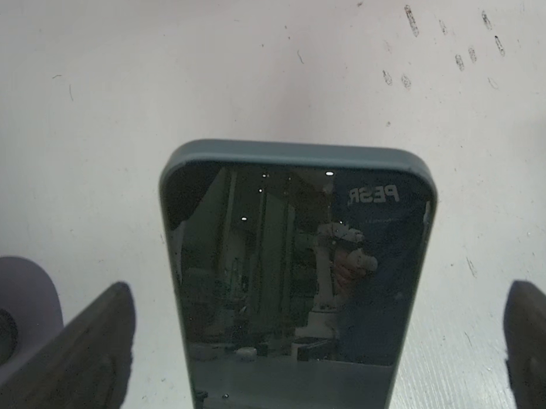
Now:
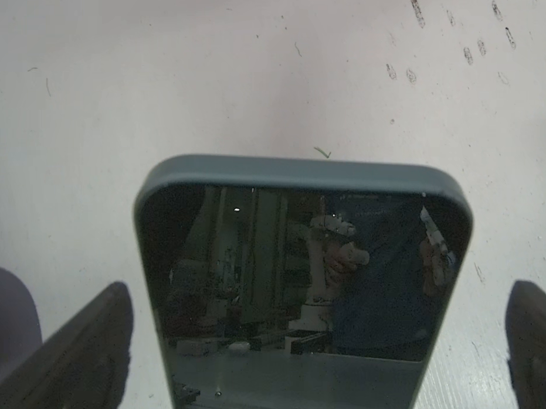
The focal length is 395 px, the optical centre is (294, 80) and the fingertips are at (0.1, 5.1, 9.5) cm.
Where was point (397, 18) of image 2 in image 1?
[393, 28]
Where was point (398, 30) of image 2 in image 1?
[393, 38]
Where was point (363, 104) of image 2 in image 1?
[361, 108]
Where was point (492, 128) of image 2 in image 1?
[482, 130]
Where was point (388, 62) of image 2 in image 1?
[384, 69]
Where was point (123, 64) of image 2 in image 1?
[137, 71]
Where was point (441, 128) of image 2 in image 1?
[434, 130]
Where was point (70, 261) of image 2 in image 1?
[90, 253]
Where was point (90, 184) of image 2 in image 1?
[107, 181]
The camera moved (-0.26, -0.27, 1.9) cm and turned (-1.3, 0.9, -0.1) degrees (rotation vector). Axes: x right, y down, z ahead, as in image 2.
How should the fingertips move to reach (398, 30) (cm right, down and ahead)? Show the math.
In image 1: (393, 38)
Lens distortion: small, but non-square pixels can throw off triangulation
Depth by eye ≈ 26.0 cm
Right of the camera ≈ 6.8 cm
Down from the camera ≈ -3.1 cm
Offset = (right, down, depth) - fingertips = (6.8, -3.1, 26.0) - (0.1, 5.1, 9.5) = (6.7, -8.2, 16.5) cm
Between the fingers? no
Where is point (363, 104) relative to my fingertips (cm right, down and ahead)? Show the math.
In image 1: (361, 108)
Lens distortion: small
With the camera's turn undone = (361, 108) rotated by (1.3, -0.9, 0.1) degrees = (355, 99)
Shift in x = 355 - 363 = -8 px, too small to triangulate
Depth by eye ≈ 25.1 cm
Right of the camera ≈ 4.3 cm
Down from the camera ≈ 1.4 cm
Offset = (right, down, depth) - fingertips = (4.3, 1.4, 25.1) - (0.1, 5.1, 9.5) = (4.2, -3.7, 15.6) cm
Between the fingers? no
